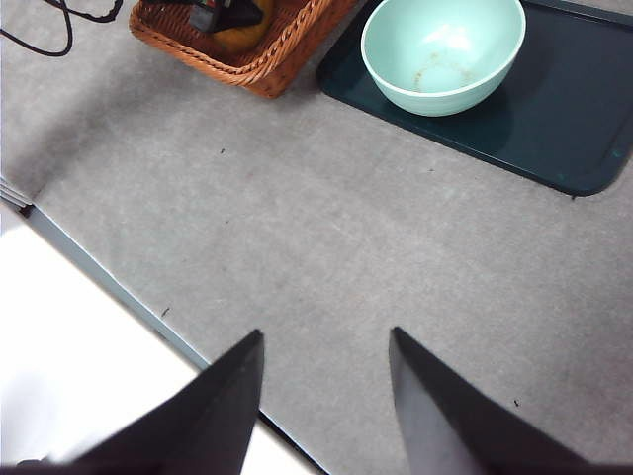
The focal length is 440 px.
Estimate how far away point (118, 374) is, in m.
0.36
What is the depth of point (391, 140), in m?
0.38
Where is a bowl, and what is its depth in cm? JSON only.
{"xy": [436, 54], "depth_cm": 39.2}
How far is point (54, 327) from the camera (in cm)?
39.6
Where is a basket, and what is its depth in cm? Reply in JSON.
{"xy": [302, 24], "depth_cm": 37.9}
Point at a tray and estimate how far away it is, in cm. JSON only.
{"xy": [555, 126], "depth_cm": 34.4}
